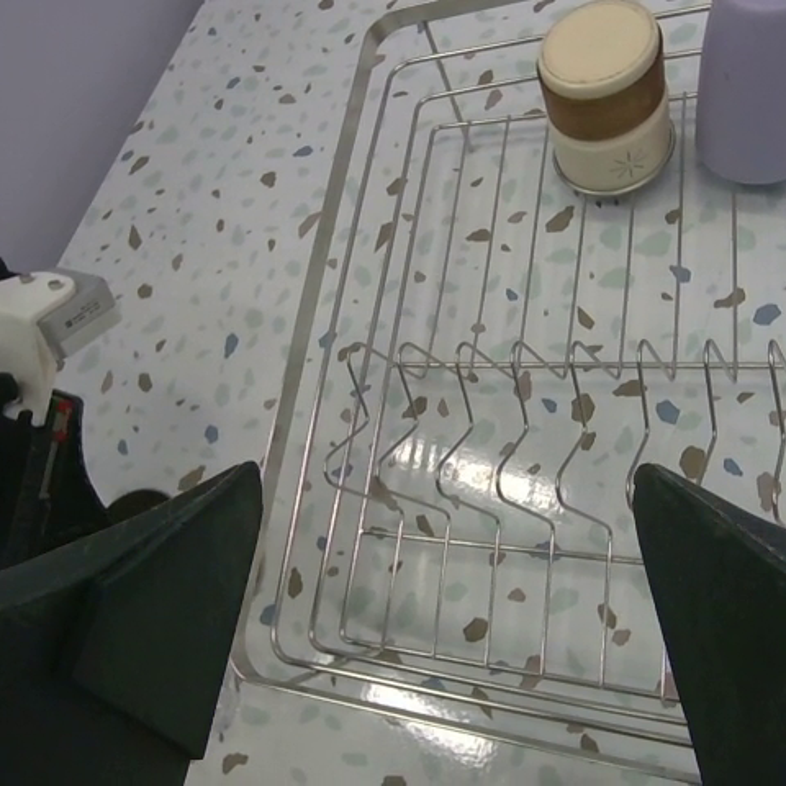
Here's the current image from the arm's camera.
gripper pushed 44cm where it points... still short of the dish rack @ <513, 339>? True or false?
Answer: False
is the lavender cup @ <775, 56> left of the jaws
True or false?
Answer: False
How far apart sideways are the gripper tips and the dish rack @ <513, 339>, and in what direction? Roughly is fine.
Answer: 4cm right
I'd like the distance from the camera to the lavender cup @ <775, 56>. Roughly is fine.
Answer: 30cm
